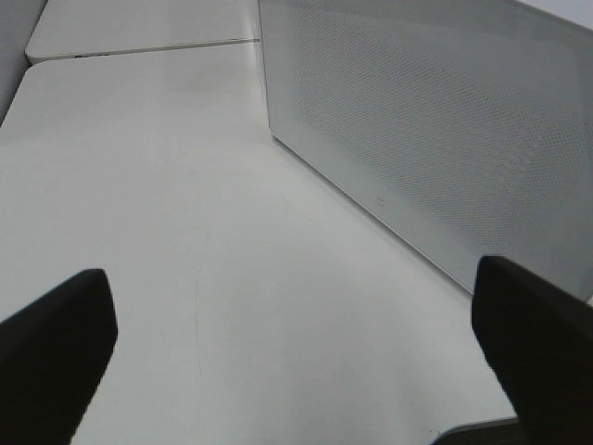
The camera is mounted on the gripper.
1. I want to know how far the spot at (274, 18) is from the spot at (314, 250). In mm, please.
About 221 millimetres.
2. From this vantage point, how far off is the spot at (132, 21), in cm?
About 75.5 centimetres.
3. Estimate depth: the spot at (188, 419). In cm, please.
About 35.1 centimetres.
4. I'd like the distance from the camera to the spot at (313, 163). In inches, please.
About 19.9 inches.
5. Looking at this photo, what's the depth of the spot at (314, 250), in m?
About 0.448 metres.
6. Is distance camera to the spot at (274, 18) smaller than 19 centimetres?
Nope.
